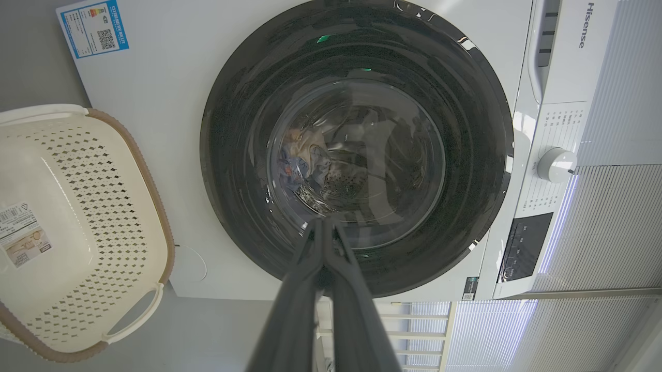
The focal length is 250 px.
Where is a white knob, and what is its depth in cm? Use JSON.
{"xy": [556, 165], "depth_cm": 35.2}
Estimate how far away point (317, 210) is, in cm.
48.8
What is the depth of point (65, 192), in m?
0.370
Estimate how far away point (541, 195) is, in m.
0.386
